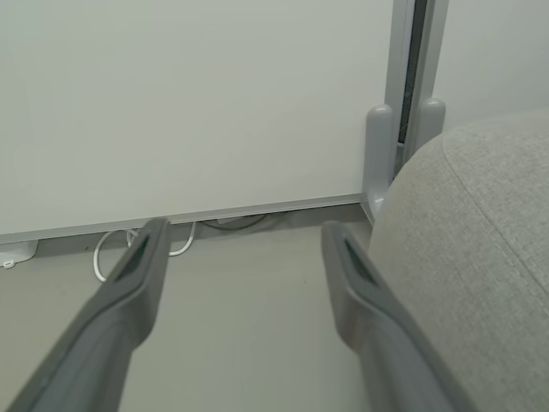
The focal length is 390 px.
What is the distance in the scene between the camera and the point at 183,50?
1.702 feet

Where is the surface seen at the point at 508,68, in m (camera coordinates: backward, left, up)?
(-0.580, -0.345, 0.203)

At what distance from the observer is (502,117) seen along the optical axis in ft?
1.08

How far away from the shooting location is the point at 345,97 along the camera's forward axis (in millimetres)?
583

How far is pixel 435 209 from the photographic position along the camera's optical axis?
0.27 metres

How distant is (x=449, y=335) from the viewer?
0.733 feet

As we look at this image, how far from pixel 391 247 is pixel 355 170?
35.8 centimetres

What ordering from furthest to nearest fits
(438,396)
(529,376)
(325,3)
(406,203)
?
(325,3), (406,203), (529,376), (438,396)

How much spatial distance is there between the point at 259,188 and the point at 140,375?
0.35m

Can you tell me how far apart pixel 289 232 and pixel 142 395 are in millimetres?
380

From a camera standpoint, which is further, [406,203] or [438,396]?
[406,203]

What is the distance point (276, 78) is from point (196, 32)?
0.13m

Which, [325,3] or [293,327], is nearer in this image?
[325,3]

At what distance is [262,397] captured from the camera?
48.6cm

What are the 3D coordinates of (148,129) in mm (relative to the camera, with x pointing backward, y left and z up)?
(-580, 196, 118)

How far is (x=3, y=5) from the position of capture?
0.46m

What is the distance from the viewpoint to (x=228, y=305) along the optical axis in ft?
2.01

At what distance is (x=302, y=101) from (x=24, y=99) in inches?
16.14

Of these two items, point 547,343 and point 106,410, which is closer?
point 106,410

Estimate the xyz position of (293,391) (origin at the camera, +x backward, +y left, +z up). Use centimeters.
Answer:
(-49.1, -2.3, -24.0)

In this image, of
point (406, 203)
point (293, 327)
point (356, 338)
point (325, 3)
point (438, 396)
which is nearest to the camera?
point (438, 396)

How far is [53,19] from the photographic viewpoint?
0.48 metres

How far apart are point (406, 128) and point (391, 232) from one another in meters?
0.35
